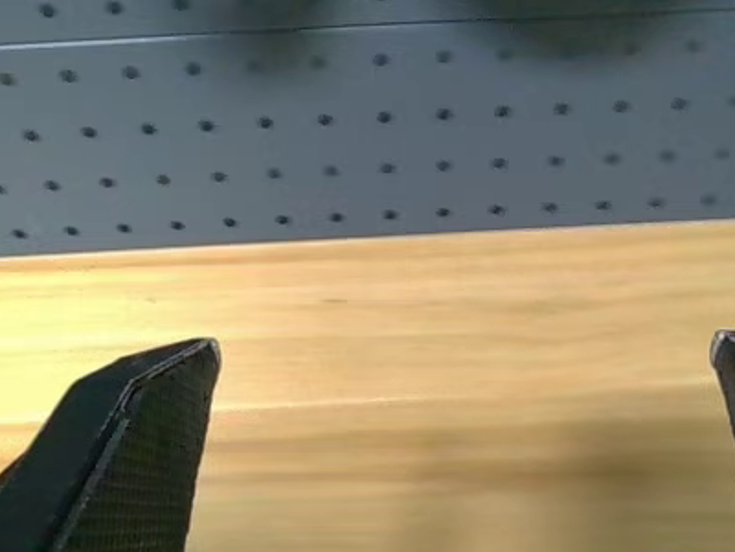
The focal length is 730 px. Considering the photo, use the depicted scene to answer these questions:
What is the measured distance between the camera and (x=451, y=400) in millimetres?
247

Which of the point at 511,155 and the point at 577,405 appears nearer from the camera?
the point at 577,405

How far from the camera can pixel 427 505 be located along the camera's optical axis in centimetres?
21.6

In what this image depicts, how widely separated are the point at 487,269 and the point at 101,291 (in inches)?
6.03

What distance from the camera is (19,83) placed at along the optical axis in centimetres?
29.5

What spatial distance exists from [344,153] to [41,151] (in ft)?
0.419

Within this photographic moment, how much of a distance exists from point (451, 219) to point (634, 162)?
8.5 centimetres

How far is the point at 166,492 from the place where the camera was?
0.264ft

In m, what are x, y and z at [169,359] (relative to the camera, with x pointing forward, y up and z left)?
(0.086, -0.010, 0.023)

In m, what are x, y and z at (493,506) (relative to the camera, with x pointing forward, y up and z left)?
(0.213, -0.069, -0.038)

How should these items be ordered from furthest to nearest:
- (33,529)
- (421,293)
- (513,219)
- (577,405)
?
(513,219) > (421,293) > (577,405) > (33,529)

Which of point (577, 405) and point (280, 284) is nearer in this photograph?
point (577, 405)

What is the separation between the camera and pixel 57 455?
68mm

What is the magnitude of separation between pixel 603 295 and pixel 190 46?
0.185 metres

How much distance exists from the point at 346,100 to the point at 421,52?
0.118 feet

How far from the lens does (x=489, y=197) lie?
0.328 meters

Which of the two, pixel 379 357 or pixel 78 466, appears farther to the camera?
pixel 379 357

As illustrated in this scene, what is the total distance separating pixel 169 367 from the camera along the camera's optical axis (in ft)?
0.280

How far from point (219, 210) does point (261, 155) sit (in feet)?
0.108

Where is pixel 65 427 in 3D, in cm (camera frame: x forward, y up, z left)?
(7.2, -1.5, 3.0)

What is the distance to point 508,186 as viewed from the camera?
0.325m

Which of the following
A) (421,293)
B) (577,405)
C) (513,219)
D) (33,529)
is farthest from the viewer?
(513,219)

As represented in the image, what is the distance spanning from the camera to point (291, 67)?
29.3 centimetres
